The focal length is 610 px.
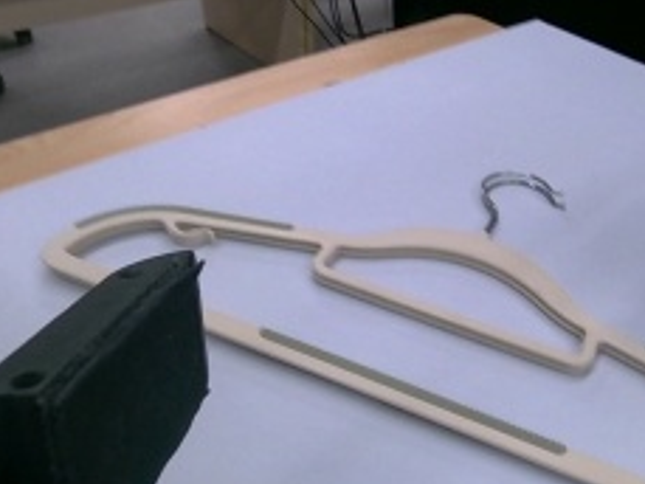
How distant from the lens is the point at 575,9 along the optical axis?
45.41 inches

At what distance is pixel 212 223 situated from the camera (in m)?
0.37

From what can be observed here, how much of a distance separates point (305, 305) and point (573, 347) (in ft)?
0.46

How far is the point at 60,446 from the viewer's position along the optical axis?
0.07 m

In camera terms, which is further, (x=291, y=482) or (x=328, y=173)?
(x=328, y=173)

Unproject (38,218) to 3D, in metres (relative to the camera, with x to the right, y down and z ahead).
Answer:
(-0.166, -0.014, 0.385)

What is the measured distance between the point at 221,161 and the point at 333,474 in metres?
0.24

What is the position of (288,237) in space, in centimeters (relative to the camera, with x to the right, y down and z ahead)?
(-1.8, -0.2, 36.0)

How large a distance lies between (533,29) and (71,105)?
4.730 feet

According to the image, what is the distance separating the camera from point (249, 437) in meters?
0.27

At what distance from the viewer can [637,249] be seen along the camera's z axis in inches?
13.89

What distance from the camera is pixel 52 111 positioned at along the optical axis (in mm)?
1728

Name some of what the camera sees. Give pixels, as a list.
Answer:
- hanger (449, 246)

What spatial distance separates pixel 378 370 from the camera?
0.29 m

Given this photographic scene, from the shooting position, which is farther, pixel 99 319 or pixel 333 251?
pixel 333 251

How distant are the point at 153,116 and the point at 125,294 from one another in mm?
459

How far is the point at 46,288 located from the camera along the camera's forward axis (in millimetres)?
338
